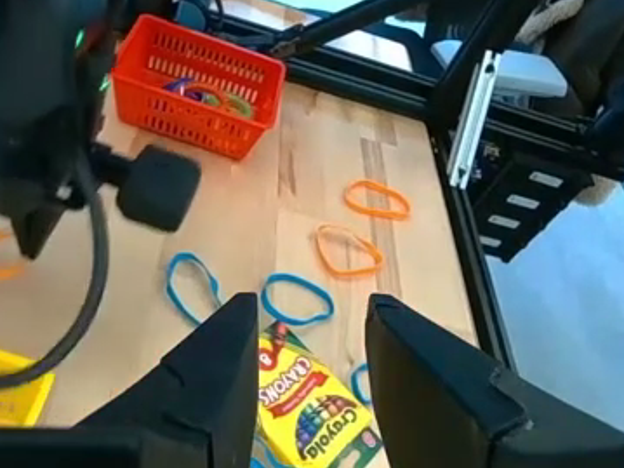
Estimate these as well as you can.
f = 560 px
* **less depth (the point at [581, 180] vs the point at [4, 53]):** point at [4, 53]
* **the point at [343, 345] camera range (inches):** 17.6
* **camera depth of the point at [584, 286] (inches):** 76.9
